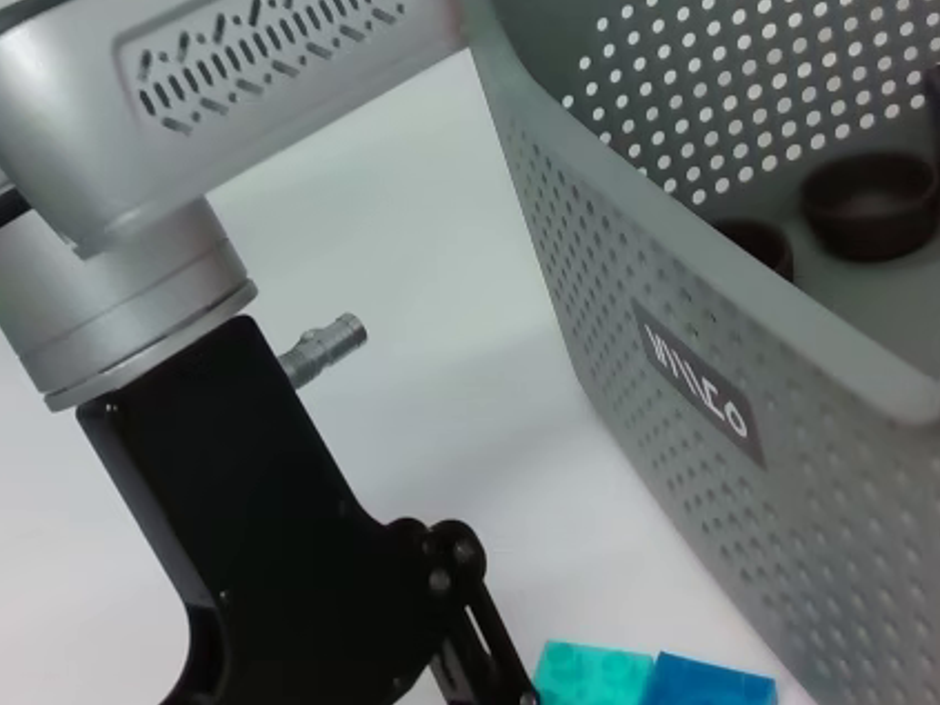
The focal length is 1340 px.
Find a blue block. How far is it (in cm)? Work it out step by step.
Location: (712, 699)
Edges: (645, 691), (776, 691)
Size in the image = 776 − 645 = 131 px
True size ≈ 3.3 cm
Distance from the camera = focal length × true size / size in the image = 1340 × 3.3 / 131 = 33.8 cm
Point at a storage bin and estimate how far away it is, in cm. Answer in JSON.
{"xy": [683, 179], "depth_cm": 49.3}
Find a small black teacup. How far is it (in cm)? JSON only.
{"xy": [872, 199], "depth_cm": 49.2}
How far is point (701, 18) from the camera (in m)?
0.467
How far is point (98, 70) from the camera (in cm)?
26.2
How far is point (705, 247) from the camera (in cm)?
27.1
